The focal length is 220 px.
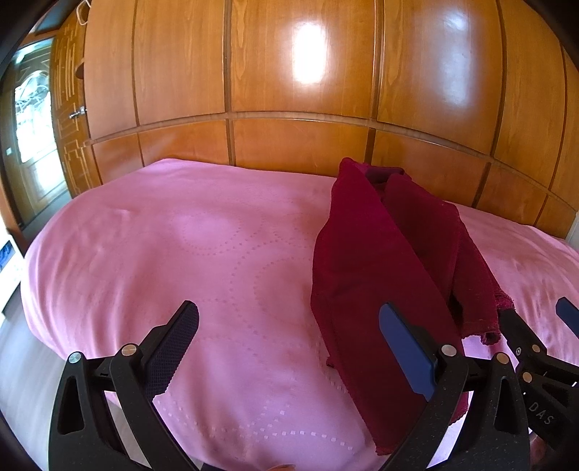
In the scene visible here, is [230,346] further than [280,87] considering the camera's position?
No

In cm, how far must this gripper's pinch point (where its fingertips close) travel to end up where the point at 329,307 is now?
8.8

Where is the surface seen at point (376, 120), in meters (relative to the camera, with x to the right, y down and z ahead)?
(0.217, -0.303, 0.467)

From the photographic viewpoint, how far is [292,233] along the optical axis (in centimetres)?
33.1

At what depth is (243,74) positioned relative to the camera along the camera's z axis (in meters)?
0.454

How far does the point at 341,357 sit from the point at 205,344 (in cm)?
12.7

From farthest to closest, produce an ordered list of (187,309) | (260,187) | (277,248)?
(260,187)
(277,248)
(187,309)

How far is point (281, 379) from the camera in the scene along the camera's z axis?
0.168 meters

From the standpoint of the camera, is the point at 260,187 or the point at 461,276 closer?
the point at 461,276

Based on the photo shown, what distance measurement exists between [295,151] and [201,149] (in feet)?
0.945

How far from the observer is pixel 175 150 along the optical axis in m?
0.610

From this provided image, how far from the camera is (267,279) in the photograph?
0.259 metres

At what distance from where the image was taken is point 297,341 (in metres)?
0.199

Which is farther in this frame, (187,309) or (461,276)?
(461,276)

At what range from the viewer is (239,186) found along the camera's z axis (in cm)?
46.6

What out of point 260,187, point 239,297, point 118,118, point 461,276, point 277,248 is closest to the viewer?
point 461,276

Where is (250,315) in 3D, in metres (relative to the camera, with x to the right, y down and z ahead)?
(-0.040, 0.076, 0.220)

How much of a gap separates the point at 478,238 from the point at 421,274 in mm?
310

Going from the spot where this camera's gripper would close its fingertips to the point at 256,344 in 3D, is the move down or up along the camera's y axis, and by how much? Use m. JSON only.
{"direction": "down", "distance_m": 0.062}

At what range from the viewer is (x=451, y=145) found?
1.449ft

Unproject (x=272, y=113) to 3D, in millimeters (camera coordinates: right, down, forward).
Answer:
(-44, -334, 514)

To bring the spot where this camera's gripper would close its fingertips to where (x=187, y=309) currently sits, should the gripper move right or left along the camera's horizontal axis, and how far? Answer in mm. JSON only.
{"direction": "left", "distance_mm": 49}

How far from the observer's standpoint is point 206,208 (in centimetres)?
38.4

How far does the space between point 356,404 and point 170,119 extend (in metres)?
0.777

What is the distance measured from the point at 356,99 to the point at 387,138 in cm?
12.7

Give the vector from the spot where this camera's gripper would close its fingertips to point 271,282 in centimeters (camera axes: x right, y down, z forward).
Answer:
(-2.1, 1.2, 12.5)

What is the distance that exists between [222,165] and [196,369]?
54.6 centimetres
